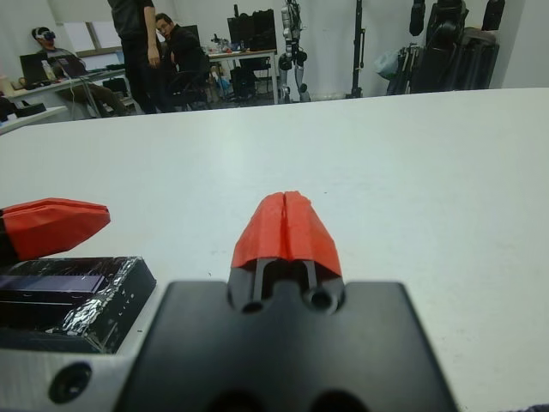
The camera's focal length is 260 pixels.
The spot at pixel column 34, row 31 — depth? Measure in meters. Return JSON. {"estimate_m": 2.33}
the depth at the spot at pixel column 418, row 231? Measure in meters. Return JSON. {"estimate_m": 0.20}
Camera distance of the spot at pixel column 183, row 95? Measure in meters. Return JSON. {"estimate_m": 2.43}
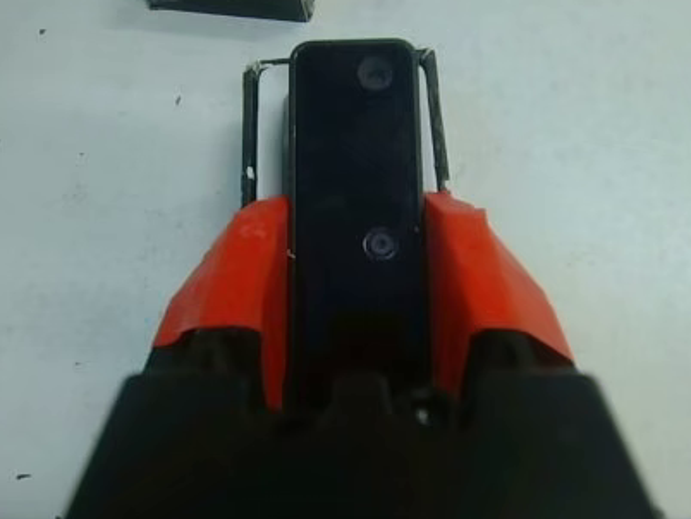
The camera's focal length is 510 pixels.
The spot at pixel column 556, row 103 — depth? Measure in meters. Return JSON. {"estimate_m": 0.14}
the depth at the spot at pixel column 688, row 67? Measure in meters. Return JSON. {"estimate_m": 0.14}
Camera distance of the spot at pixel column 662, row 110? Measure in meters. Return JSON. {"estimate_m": 0.14}
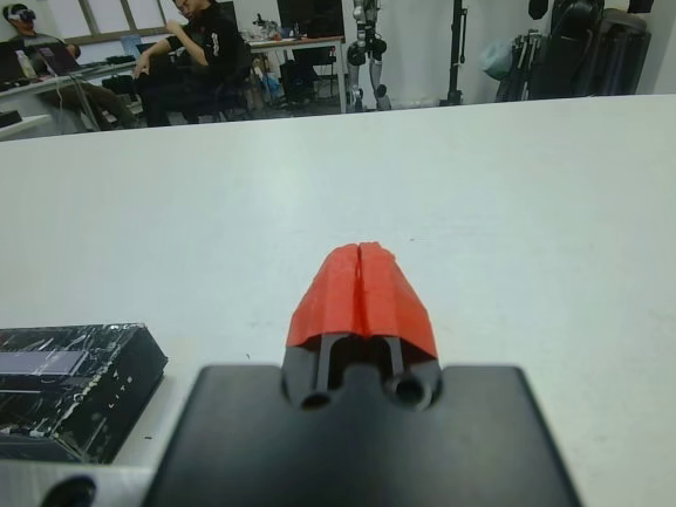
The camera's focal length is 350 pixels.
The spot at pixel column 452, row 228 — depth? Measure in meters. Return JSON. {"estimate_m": 0.26}
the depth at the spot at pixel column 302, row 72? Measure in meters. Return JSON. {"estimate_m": 3.27}
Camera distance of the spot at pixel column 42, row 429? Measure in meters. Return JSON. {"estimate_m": 0.12}
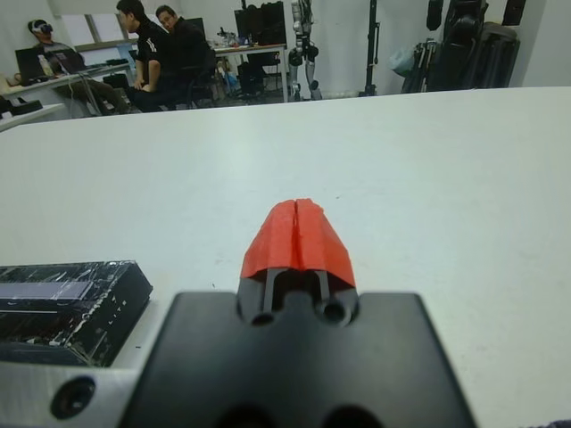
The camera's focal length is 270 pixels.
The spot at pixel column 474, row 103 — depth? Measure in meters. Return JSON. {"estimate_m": 0.50}
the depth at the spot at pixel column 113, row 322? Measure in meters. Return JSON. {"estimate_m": 0.14}
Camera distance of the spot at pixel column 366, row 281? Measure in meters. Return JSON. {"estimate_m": 0.17}
